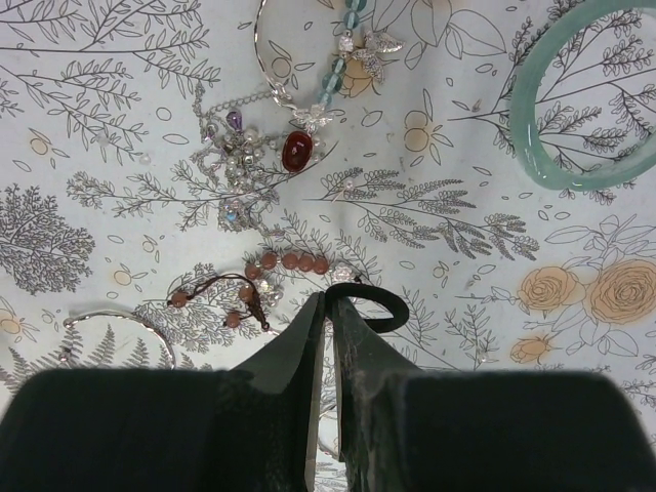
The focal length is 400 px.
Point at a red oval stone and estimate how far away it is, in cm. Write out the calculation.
Position in the image: (297, 151)
Edge pixels: (287, 169), (305, 133)
Apparent size = √((305 - 287)² + (169 - 133)²) = 40 px
True size ≈ 1.7 cm
Depth = focal length × true size / apparent size = 400 × 1.7 / 40 = 17.0 cm
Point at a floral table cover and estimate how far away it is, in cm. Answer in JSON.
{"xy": [516, 274], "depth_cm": 20.0}
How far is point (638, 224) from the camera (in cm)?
18.6
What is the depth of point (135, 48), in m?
0.161
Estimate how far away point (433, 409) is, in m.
0.032
